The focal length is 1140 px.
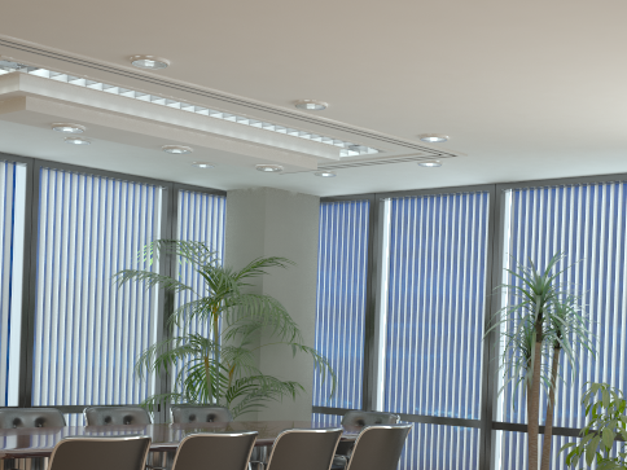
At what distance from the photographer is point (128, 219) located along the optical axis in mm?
11512

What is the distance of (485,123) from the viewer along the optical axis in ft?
26.6

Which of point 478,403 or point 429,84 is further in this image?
point 478,403

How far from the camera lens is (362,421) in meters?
10.1

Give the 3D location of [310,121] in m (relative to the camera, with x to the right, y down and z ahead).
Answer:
(-0.02, -0.80, 8.26)

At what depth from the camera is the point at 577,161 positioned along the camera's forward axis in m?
9.47

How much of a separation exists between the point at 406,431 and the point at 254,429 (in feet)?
4.01

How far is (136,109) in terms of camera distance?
793 cm

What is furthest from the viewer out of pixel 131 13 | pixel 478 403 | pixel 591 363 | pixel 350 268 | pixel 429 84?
pixel 350 268

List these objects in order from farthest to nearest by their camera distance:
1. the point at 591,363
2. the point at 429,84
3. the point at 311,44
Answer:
the point at 591,363
the point at 429,84
the point at 311,44

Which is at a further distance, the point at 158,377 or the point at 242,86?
the point at 158,377

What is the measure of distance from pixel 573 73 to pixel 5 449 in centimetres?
397

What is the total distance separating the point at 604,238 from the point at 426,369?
233cm

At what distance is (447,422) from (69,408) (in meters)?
3.63

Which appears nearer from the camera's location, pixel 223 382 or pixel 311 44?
pixel 311 44

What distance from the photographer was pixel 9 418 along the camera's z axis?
8761 mm

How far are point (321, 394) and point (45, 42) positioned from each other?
22.0ft

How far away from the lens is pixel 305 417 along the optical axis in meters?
12.1

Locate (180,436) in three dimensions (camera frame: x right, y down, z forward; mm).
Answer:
(-939, 1429, 8031)

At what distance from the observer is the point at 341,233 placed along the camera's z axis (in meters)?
12.4

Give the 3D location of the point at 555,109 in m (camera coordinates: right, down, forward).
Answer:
(1.59, -0.82, 7.55)

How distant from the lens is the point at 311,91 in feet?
24.2

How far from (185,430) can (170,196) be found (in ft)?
12.1
